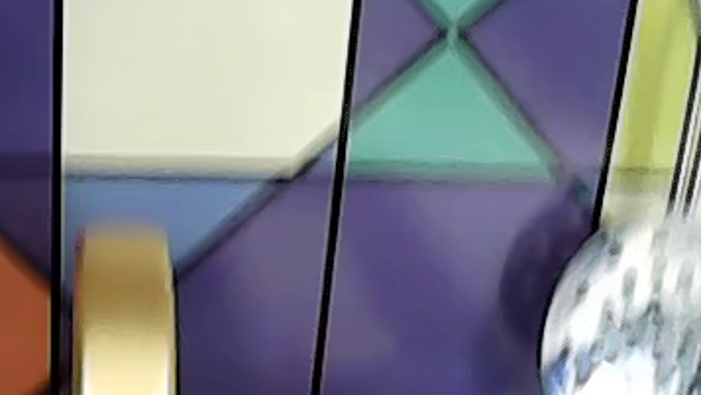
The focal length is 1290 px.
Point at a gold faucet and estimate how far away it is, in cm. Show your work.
Pixel: (128, 348)
Opposite edges: (73, 345), (175, 345)
Apparent size = 175 - 73 = 102 px
Real size ~ 1.5 cm
Depth = focal length * real size / apparent size = 1290 * 1.5 / 102 = 19.0 cm
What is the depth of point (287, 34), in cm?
24.7
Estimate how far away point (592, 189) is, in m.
0.267
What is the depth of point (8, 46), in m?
0.245
